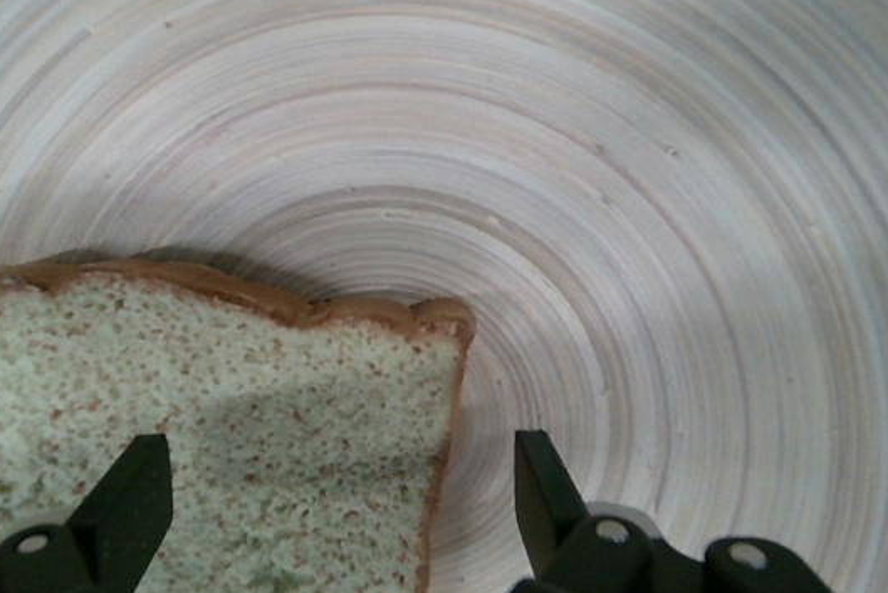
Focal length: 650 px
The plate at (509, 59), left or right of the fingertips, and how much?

4.0 cm to the right to line up with the plate at (509, 59).

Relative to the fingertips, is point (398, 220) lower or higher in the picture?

Point (398, 220) is higher in the picture.

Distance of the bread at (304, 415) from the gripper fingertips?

Something like 1.4 cm.

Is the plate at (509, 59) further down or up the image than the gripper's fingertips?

In the image, the plate at (509, 59) appears further up.

